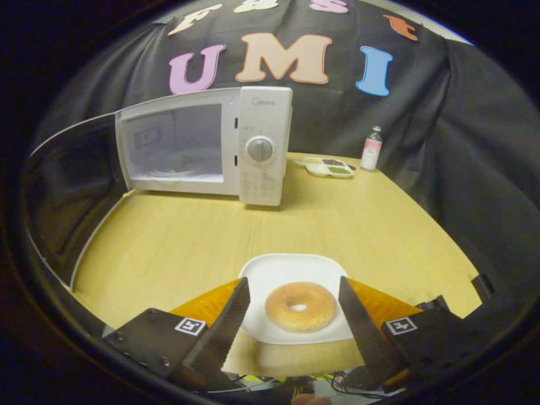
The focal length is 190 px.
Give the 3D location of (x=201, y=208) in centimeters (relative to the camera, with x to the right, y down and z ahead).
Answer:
(-14.3, 1.5, 35.6)

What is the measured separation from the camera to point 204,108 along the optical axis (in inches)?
11.42

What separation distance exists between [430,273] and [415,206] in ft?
0.841

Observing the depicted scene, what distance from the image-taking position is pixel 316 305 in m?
0.158

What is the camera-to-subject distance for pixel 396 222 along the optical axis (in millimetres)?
316

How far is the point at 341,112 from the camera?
1.940 ft

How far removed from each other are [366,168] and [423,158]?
0.425m

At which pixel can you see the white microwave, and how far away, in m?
(264, 146), 0.277 m

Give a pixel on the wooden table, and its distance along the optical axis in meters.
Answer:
(385, 225), 0.309 meters

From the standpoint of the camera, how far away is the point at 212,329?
0.222ft

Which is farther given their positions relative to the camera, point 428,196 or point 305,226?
point 428,196

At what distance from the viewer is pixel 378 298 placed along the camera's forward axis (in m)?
0.089

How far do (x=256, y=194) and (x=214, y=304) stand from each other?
0.259m

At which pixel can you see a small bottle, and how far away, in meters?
[370,148], 0.529 meters

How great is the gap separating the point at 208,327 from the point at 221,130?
1.068 ft

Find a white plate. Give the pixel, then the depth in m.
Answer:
(295,267), 0.233 m

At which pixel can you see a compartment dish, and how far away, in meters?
[325, 167], 0.528 meters

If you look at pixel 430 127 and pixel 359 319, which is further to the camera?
pixel 430 127

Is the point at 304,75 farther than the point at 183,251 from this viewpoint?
Yes

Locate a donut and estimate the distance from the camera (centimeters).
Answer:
[300, 306], 16.9 centimeters

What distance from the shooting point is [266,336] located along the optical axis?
14.3cm

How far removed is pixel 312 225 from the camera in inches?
12.36

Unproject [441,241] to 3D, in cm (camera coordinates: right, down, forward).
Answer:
(37.0, 9.7, 24.9)
